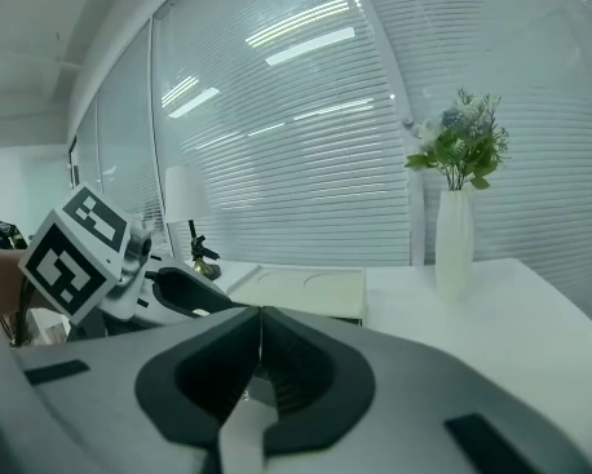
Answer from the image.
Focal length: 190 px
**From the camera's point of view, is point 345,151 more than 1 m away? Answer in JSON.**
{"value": false}

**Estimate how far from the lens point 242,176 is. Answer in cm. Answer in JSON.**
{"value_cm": 67.9}

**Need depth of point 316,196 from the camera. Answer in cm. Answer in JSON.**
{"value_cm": 60.6}

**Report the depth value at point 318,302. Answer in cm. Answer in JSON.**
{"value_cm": 31.4}

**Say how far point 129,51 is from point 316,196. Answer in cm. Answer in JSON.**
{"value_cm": 178.6}

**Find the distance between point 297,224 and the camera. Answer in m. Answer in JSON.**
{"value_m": 0.653}

